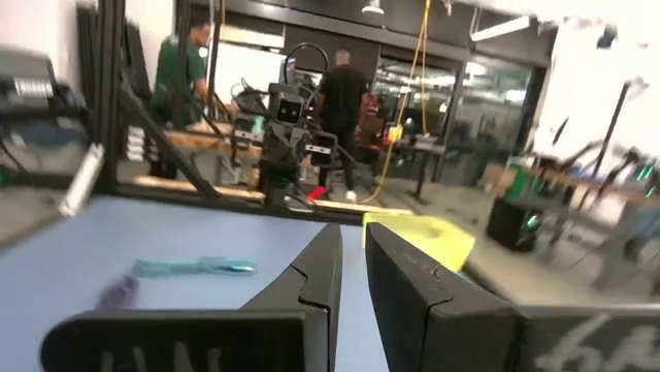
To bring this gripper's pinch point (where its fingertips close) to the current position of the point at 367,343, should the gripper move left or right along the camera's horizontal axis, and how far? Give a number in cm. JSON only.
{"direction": "right", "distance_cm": 3.8}

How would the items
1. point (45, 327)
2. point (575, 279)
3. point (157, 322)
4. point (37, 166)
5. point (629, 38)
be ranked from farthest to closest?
point (629, 38)
point (575, 279)
point (37, 166)
point (45, 327)
point (157, 322)

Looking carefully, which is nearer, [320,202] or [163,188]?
[163,188]

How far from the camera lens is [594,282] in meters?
2.748

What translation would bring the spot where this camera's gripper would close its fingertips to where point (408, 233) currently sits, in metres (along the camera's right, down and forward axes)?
(0.164, 0.086, 0.598)

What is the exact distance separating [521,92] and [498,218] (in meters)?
2.436

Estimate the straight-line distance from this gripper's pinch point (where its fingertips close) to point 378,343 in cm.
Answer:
33.1

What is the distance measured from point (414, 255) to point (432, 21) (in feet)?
16.188

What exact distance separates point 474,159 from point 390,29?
220.3 centimetres

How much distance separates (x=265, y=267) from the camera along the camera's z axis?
20.36 inches

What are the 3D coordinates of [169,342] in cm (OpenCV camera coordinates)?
(-1.6, 1.6, 3.4)

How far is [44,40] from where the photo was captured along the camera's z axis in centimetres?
322.5

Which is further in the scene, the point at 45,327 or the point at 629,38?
the point at 629,38

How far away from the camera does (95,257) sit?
46.0 centimetres

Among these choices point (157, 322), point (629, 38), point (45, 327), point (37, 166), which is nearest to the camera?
point (157, 322)

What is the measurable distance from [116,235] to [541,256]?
360.5cm

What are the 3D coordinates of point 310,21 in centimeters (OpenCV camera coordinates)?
(-18.3, -196.4, 406.4)

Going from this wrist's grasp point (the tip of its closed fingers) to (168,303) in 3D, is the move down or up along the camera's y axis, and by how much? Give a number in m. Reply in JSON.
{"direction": "down", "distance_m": 0.123}

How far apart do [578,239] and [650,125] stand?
3.945ft

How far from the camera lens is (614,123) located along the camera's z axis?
10.653 feet

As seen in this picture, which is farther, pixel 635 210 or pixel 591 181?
pixel 591 181

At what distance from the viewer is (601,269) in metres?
2.666

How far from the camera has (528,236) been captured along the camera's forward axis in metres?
3.136

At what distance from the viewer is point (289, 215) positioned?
74.8 cm

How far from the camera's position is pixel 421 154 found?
14.526ft

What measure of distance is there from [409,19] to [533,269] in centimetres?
323.1

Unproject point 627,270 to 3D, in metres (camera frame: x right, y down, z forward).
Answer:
(2.435, 0.703, 2.676)
